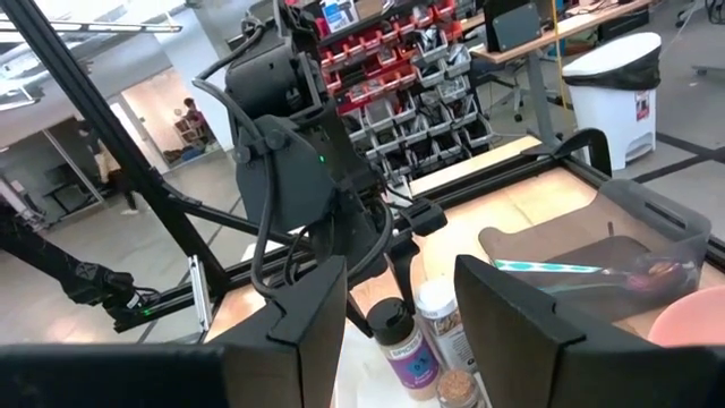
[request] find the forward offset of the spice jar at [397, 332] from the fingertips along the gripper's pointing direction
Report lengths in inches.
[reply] 7.4 inches
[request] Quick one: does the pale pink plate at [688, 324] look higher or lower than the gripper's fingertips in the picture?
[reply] lower
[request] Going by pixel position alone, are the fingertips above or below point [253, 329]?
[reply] above
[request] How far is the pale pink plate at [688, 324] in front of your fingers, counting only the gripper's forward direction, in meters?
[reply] 0.152 meters
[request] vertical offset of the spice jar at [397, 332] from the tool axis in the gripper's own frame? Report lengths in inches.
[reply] 7.0 inches down
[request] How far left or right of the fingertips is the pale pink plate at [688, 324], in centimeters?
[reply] 25.9 centimeters to the right
